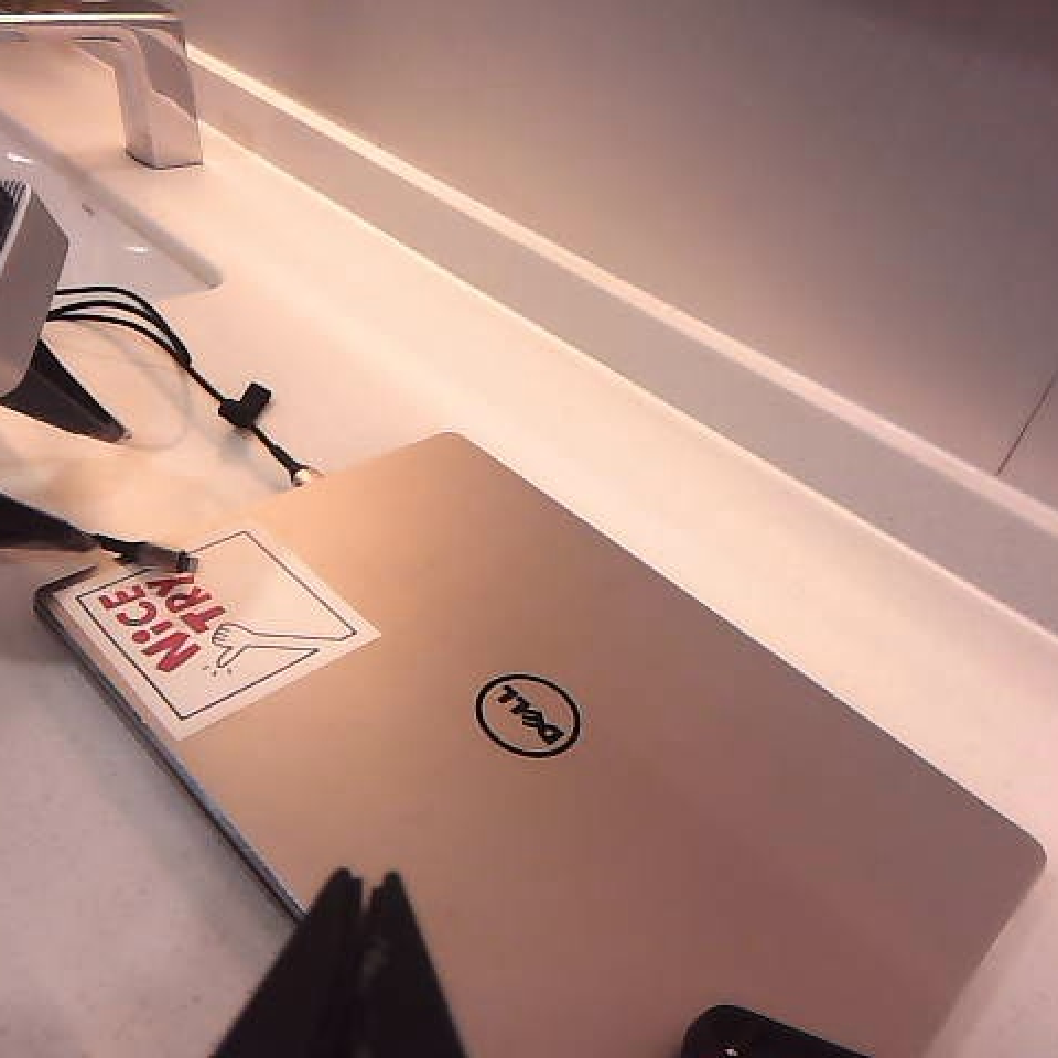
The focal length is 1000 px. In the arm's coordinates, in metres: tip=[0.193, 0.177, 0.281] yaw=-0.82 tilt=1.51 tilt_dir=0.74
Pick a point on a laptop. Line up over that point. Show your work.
Laptop: pixel (411, 673)
Spot straight below the gripper: below the picture
Gap right in the picture: about 0.019 m
Gap up in the picture: about 0.227 m
Picture right, in the arm's axes = (cos(yaw), sin(yaw)) = (cos(-0.82), sin(-0.82)) = (0.682, -0.731)
Picture up, in the arm's axes = (-sin(yaw), cos(yaw)) = (0.731, 0.682)
Move = gap right * picture right + gap up * picture up = 0.019 * (0.682, -0.731) + 0.227 * (0.731, 0.682) = (0.179, 0.141) m
New position = tip + move = (0.193, 0.177) + (0.179, 0.141) = (0.372, 0.318) m
Distance to move = sqrt(0.179^2 + 0.141^2) = 0.228 m
Lined up already (within 0.02 m)? 0.228 >= 0.02, so no
